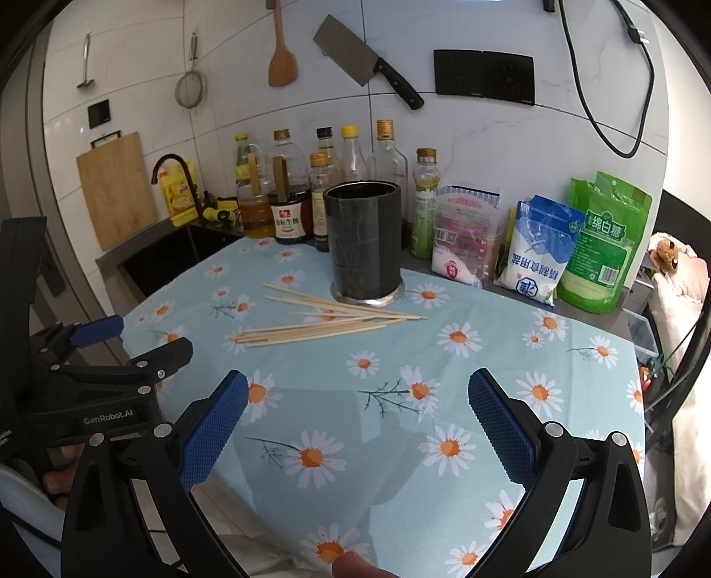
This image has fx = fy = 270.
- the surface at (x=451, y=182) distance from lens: 453mm
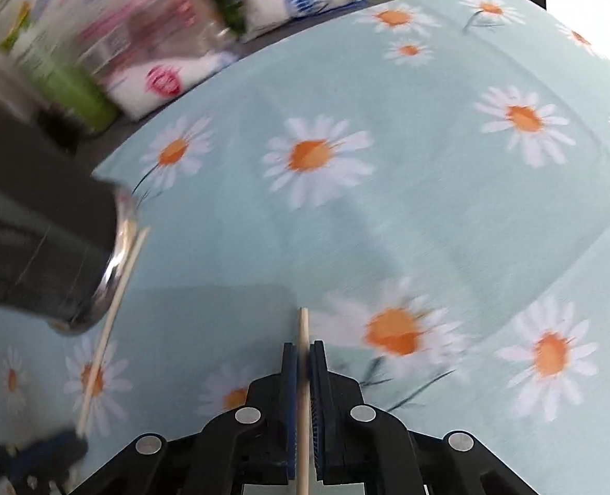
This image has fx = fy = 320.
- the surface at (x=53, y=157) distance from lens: 132mm
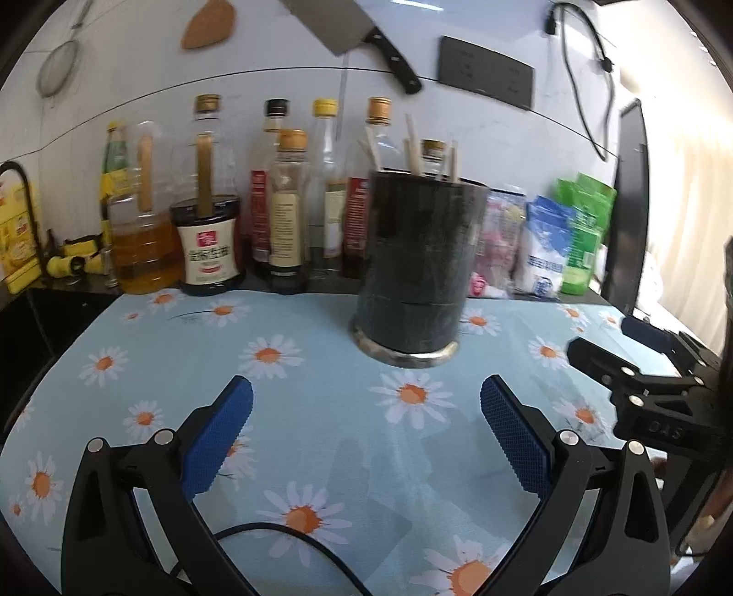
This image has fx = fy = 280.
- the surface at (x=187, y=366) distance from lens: 216mm
